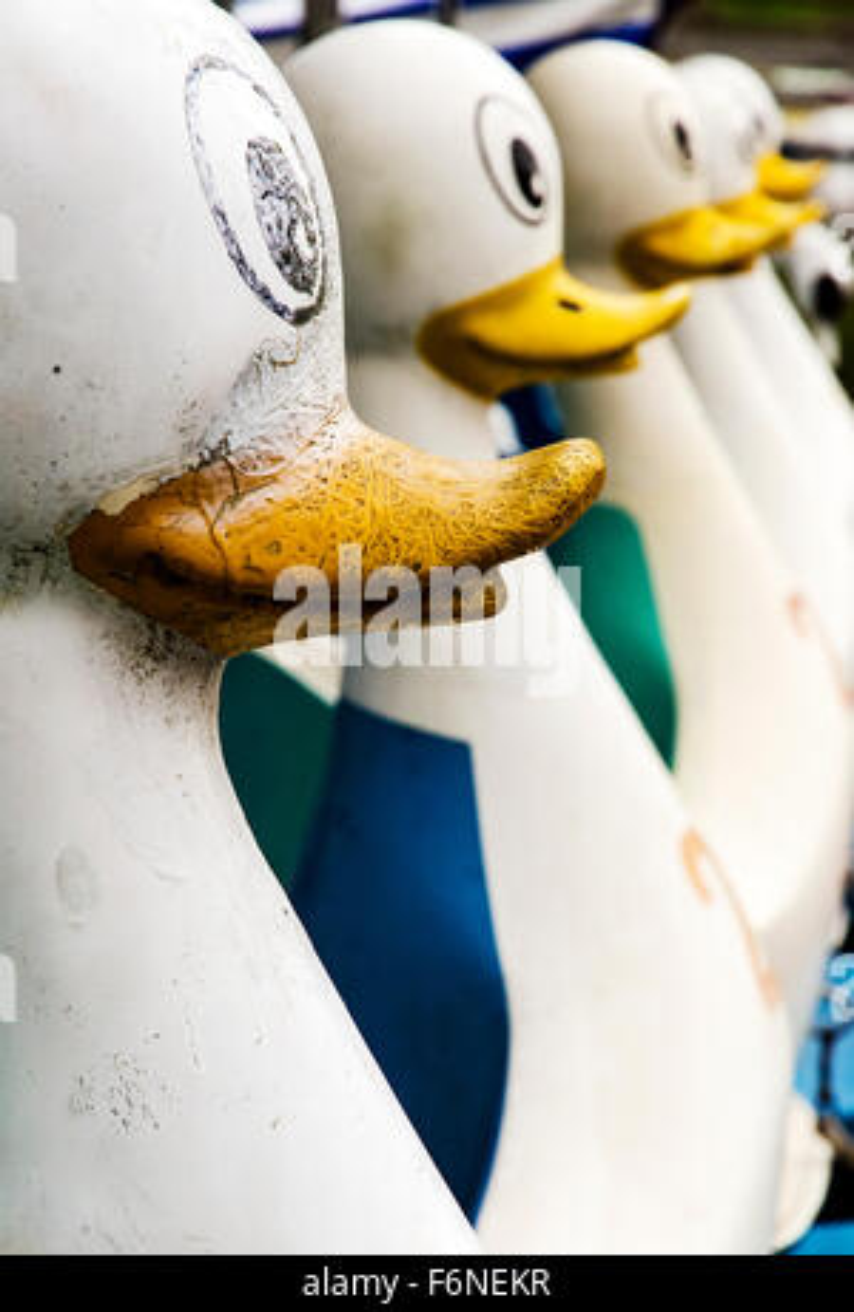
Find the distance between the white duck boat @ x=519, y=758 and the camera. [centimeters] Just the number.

245.8

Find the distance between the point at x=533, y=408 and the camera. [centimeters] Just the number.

316.8

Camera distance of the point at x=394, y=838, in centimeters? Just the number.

243.6

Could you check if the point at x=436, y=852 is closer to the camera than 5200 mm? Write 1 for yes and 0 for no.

1

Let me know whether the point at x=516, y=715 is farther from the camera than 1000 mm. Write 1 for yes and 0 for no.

1

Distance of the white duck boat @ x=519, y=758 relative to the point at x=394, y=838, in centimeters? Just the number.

13.3

